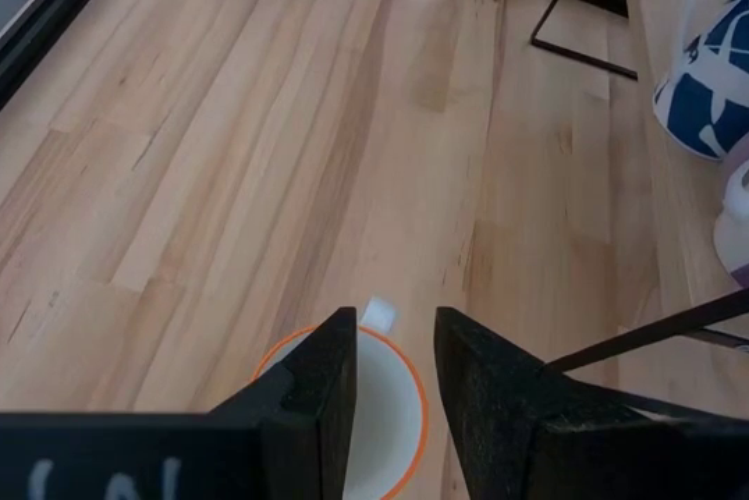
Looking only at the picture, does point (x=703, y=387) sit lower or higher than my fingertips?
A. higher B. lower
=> B. lower
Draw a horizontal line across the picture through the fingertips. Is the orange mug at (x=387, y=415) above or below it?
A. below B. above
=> A. below
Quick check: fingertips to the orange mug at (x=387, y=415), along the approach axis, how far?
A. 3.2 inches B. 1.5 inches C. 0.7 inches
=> A. 3.2 inches
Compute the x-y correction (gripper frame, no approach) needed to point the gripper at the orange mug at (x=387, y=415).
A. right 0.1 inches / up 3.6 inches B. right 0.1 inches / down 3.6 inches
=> B. right 0.1 inches / down 3.6 inches
